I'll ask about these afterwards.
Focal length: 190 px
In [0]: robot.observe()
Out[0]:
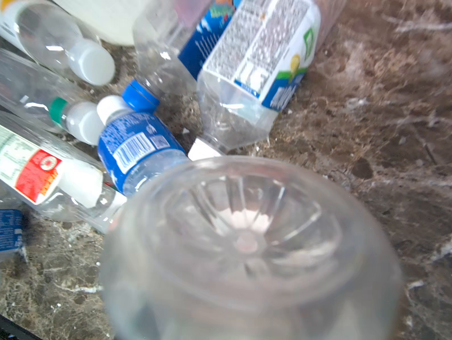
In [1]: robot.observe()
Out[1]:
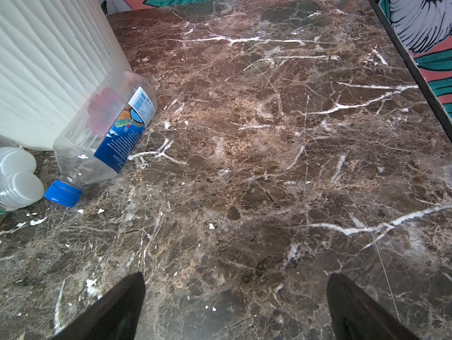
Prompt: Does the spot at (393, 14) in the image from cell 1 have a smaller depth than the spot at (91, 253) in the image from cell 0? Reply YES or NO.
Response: NO

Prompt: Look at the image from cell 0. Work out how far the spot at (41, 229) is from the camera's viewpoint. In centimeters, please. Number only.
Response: 25.7

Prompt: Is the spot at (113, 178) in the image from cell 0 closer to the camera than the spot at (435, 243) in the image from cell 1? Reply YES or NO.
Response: YES

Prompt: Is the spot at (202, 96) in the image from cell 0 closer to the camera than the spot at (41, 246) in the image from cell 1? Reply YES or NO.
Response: YES

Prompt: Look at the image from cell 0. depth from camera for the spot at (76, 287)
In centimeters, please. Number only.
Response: 22.8

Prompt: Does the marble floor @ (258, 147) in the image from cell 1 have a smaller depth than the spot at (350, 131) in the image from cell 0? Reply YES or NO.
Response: NO

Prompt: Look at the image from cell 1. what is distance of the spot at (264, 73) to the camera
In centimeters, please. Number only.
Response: 32.9

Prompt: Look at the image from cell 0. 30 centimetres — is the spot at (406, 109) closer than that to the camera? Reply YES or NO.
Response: YES

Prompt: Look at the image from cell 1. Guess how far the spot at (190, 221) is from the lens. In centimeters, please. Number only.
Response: 23.5

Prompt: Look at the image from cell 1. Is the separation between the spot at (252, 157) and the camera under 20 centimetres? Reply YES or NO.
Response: NO

